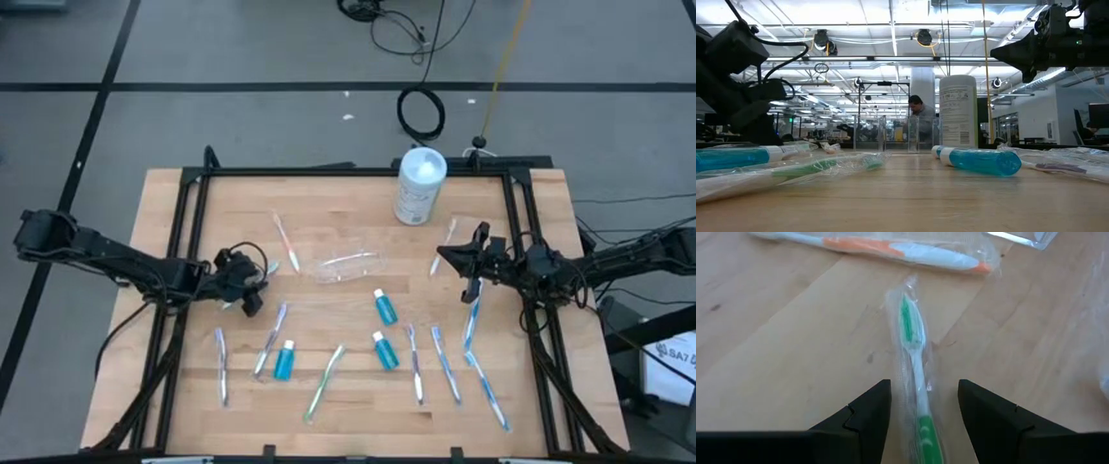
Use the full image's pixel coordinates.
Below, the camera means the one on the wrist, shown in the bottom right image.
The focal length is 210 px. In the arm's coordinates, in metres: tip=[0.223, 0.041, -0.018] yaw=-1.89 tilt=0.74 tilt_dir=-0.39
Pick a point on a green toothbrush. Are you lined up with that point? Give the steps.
Green toothbrush: at (912, 338)
Spot straight below the gripper: (923, 386)
Offset right in the image ~ -0.006 m
Offset up in the image ~ 0.022 m
Image right, in the arm's axes = (cos(yaw), sin(yaw)) = (cos(-1.89), sin(-1.89)) = (-0.314, -0.949)
Image up, in the arm's axes = (-sin(yaw), cos(yaw)) = (0.949, -0.314)
Move = offset right * image right + offset up * image up = -0.006 * (-0.314, -0.949) + 0.022 * (0.949, -0.314) = (0.023, -0.001) m
New position = tip + move = (0.223, 0.041) + (0.023, -0.001) = (0.246, 0.040) m
Length of the move = sqrt(0.023**2 + (-0.001)**2) = 0.023 m
Lined up (within 0.02 m)? 0.023 >= 0.02, so no
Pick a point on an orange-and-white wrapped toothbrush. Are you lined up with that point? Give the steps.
Orange-and-white wrapped toothbrush: at (903, 250)
Spot straight below the gripper: (923, 386)
Offset right in the image ~ -0.012 m
Offset up in the image ~ 0.081 m
Image right, in the arm's axes = (cos(yaw), sin(yaw)) = (cos(-1.89), sin(-1.89)) = (-0.314, -0.949)
Image up, in the arm's axes = (-sin(yaw), cos(yaw)) = (0.949, -0.314)
Move = offset right * image right + offset up * image up = -0.012 * (-0.314, -0.949) + 0.081 * (0.949, -0.314) = (0.081, -0.014) m
New position = tip + move = (0.223, 0.041) + (0.081, -0.014) = (0.304, 0.027) m
Length of the move = sqrt(0.081**2 + (-0.014)**2) = 0.082 m
Lined up (within 0.02 m)? 0.082 >= 0.02, so no
